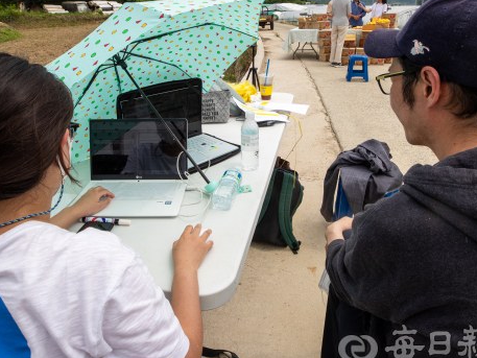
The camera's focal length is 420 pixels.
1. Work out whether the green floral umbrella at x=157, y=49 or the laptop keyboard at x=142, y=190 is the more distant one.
The green floral umbrella
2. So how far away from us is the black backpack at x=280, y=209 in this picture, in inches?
70.2 inches
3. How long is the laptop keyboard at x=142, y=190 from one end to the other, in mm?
245 millimetres
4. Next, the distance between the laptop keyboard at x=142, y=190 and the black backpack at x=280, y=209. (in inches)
28.0 inches
